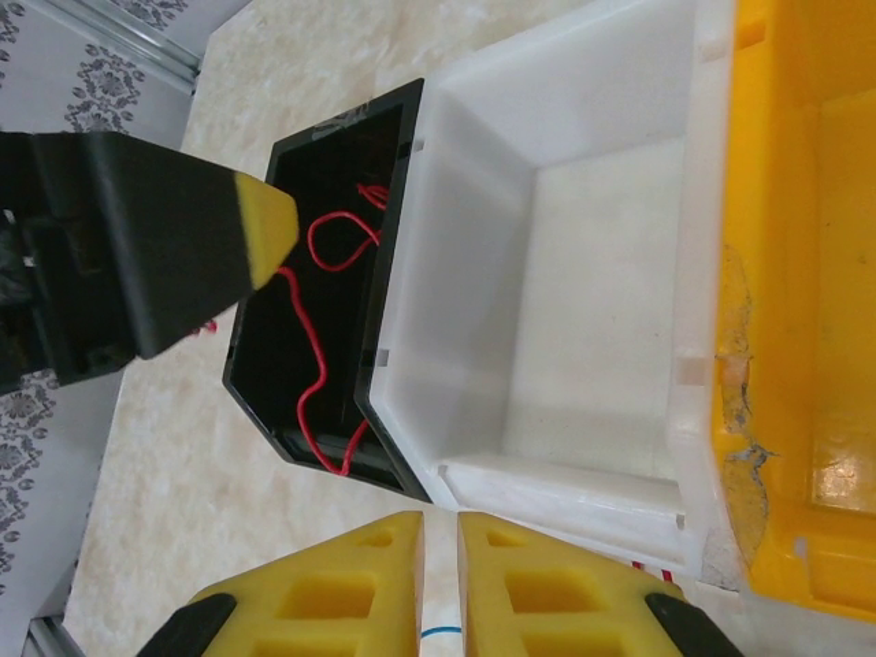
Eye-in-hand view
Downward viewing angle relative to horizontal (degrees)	46 deg
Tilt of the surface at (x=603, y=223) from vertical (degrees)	89 deg
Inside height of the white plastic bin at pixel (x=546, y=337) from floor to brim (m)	0.08 m
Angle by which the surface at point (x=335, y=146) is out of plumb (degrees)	12 deg
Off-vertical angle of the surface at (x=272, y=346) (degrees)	3 deg
